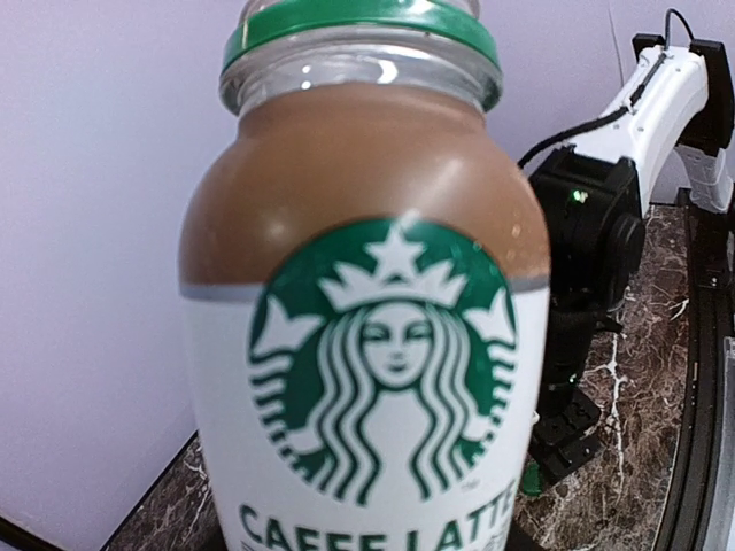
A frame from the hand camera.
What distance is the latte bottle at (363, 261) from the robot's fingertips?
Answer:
71 millimeters
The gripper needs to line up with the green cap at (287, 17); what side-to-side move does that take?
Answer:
left: 14 millimeters
